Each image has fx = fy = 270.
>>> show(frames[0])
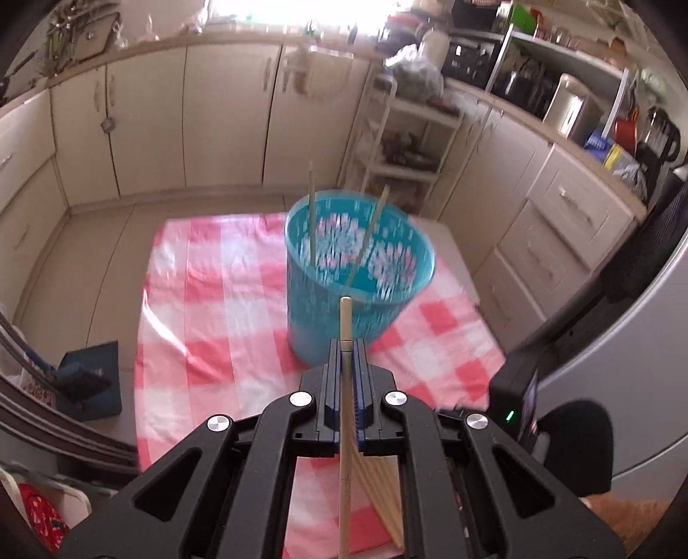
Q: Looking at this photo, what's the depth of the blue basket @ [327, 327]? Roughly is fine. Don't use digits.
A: twenty-two centimetres
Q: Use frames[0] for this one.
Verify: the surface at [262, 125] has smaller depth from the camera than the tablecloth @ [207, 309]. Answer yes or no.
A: no
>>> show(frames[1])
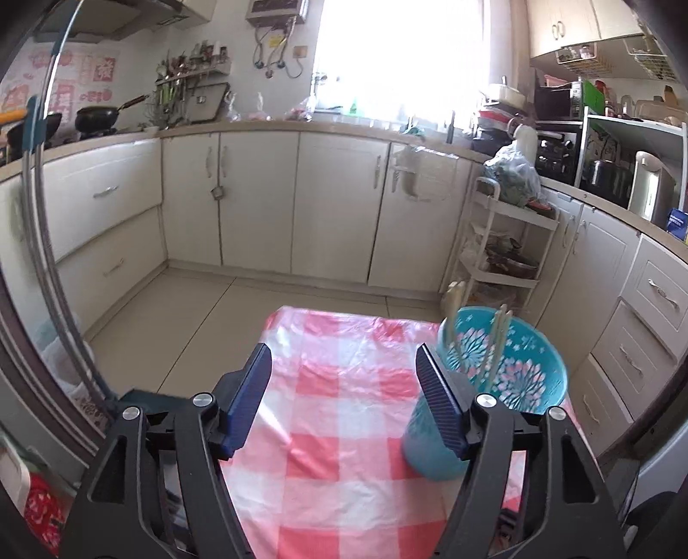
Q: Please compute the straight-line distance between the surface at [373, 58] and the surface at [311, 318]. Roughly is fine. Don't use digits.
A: one hundred sixty-four centimetres
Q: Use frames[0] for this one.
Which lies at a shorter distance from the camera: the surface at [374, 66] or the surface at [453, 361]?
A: the surface at [453, 361]
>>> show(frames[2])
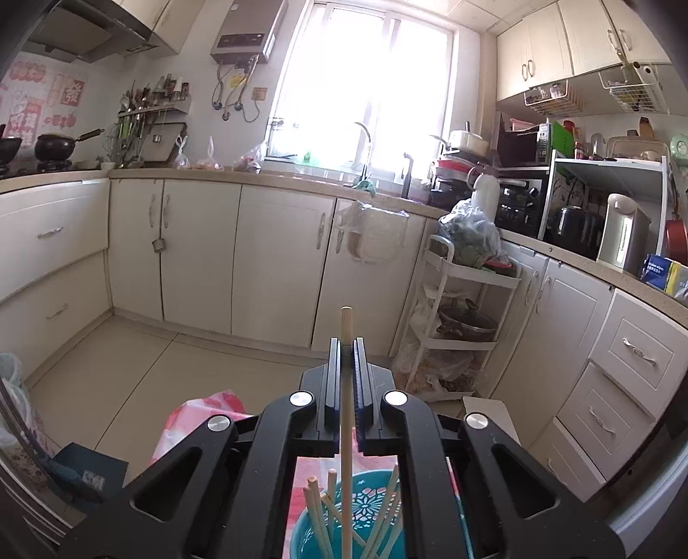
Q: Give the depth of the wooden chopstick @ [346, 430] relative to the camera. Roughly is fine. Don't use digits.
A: eleven centimetres
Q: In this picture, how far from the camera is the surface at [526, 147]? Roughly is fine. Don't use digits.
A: one hundred eight centimetres
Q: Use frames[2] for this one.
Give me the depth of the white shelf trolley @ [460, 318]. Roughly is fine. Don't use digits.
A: ninety-five centimetres
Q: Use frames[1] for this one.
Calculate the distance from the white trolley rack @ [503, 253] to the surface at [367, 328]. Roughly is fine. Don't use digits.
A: eighty-four centimetres
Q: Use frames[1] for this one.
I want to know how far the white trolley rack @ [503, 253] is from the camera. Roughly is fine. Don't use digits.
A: ninety-six centimetres
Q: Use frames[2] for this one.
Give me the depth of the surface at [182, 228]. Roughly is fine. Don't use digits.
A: ninety-four centimetres
